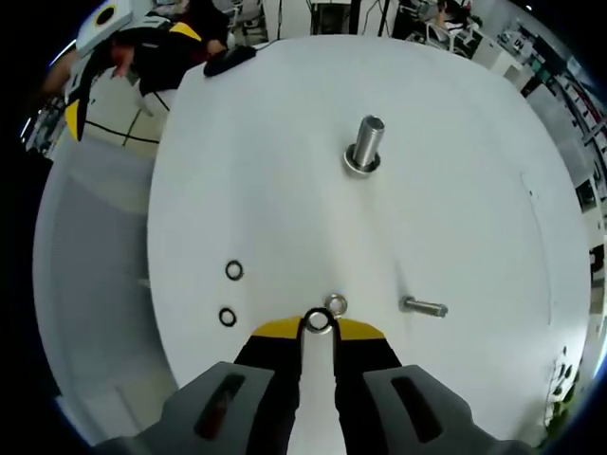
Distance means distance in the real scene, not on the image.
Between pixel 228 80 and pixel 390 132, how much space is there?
276 mm

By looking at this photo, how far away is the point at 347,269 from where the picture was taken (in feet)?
0.554

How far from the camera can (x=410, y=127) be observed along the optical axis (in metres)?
0.207

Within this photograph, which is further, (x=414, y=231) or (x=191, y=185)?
(x=191, y=185)

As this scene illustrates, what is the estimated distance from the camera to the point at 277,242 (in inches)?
6.96

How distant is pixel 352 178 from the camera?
189mm

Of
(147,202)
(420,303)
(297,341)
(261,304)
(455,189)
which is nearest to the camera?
(297,341)

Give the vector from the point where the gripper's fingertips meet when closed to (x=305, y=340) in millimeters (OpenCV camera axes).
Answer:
(-7, 30, 29)

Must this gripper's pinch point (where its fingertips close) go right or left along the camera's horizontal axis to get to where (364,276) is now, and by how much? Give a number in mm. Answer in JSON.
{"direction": "right", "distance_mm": 43}

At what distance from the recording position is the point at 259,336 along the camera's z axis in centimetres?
8.0

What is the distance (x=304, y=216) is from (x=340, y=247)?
0.043 metres

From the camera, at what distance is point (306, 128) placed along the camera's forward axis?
208mm

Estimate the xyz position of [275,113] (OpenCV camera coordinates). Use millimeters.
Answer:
(-43, -149, 217)

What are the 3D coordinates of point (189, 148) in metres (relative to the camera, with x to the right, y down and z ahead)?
(-0.157, -0.110, 0.211)

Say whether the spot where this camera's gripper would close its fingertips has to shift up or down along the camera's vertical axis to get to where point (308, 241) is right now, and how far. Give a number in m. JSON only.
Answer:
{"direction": "up", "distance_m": 0.055}

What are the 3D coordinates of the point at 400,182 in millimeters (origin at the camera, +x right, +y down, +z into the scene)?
(93, -52, 187)

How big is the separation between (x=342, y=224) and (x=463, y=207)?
0.478ft

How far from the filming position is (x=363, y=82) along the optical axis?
0.758ft

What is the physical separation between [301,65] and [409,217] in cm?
29.1

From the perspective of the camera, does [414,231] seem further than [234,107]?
No

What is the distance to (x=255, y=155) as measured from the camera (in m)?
0.201

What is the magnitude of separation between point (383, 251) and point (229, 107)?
10.56 inches

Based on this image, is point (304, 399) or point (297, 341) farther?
point (304, 399)

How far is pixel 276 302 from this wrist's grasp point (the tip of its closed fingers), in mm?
50

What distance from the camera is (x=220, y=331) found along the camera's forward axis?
0.158 meters

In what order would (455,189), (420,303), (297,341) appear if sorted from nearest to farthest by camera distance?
(297,341) < (420,303) < (455,189)

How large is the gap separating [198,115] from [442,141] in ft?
1.125
